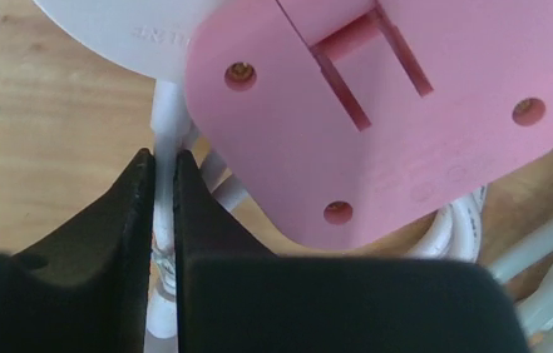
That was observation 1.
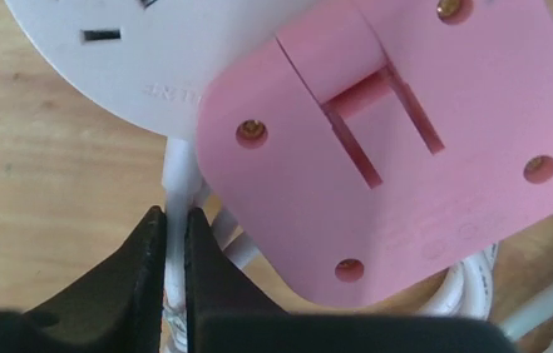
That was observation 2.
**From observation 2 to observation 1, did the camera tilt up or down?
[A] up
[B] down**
[B] down

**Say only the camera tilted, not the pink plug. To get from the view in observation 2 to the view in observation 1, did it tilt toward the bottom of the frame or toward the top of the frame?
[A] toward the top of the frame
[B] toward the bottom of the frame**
[B] toward the bottom of the frame

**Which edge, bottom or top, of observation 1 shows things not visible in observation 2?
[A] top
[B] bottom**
[B] bottom

